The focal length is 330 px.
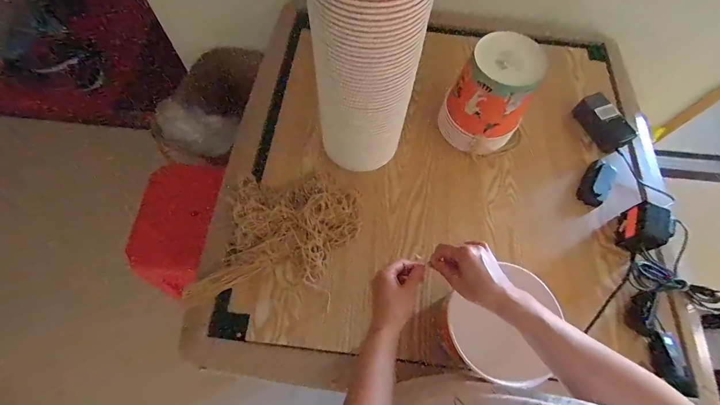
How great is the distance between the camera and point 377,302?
1.477ft

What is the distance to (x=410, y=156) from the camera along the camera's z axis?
2.384 feet

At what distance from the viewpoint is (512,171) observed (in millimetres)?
711

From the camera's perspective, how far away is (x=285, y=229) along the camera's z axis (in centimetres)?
60.3

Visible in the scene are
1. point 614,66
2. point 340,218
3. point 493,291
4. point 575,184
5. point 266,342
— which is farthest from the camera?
point 614,66

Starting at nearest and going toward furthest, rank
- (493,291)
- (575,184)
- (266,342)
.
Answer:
(493,291) < (266,342) < (575,184)

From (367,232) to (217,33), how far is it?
0.65m

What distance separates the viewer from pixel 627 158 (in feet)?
2.36

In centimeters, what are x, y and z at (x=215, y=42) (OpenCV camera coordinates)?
(-37.3, -41.5, 85.2)

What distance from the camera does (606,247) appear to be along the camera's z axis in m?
0.65

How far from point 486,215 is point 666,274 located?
1.104ft

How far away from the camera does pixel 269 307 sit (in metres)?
0.58

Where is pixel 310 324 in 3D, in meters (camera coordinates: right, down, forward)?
(-0.086, 0.212, 0.572)

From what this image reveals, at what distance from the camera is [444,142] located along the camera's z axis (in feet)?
2.39

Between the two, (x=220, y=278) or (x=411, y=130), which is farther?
(x=411, y=130)

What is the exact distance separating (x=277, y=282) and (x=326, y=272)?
0.09 m

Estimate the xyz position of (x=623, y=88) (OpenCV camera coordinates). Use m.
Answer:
(0.677, -0.292, 0.846)

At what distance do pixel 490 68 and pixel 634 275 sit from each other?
0.47 meters

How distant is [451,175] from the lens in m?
0.70

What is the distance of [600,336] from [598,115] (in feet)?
1.54

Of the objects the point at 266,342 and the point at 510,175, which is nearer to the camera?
the point at 266,342

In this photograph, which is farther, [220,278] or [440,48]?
[440,48]

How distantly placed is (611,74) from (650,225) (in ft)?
1.43
